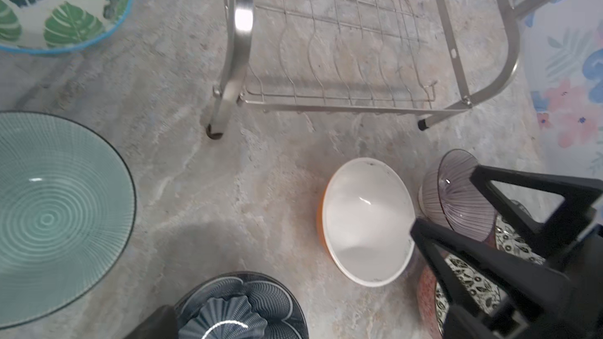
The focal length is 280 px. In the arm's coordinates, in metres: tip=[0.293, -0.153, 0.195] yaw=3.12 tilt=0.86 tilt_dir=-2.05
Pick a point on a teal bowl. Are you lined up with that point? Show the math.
Teal bowl: pixel (29, 189)
Spot straight below the gripper: (229, 282)
Offset right in the image ~ -0.135 m
Offset up in the image ~ 0.061 m
Image right, in the arm's axes = (cos(yaw), sin(yaw)) = (cos(3.12), sin(3.12)) = (-1.000, 0.022)
Image up, in the arm's axes = (-sin(yaw), cos(yaw)) = (-0.022, -1.000)
Move = offset right * image right + offset up * image up = -0.135 * (-1.000, 0.022) + 0.061 * (-0.022, -1.000) = (0.134, -0.064) m
Target = tip + move = (0.293, -0.153) + (0.134, -0.064) = (0.427, -0.217) m
Length of the move = sqrt(0.134**2 + (-0.064)**2) = 0.148 m
Lined up (within 0.02 m)? 0.148 >= 0.02, so no
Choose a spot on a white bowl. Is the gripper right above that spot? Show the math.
White bowl: pixel (368, 215)
Spot straight below the gripper: (229, 282)
Offset right in the image ~ 0.175 m
Offset up in the image ~ 0.058 m
Image right, in the arm's axes = (cos(yaw), sin(yaw)) = (cos(3.12), sin(3.12)) = (-1.000, 0.022)
Image up, in the arm's axes = (-sin(yaw), cos(yaw)) = (-0.022, -1.000)
Move = offset right * image right + offset up * image up = 0.175 * (-1.000, 0.022) + 0.058 * (-0.022, -1.000) = (-0.176, -0.054) m
Target = tip + move = (0.293, -0.153) + (-0.176, -0.054) = (0.117, -0.207) m
Length of the move = sqrt((-0.176)**2 + (-0.054)**2) = 0.184 m
Lined up (within 0.02 m)? 0.184 >= 0.02, so no
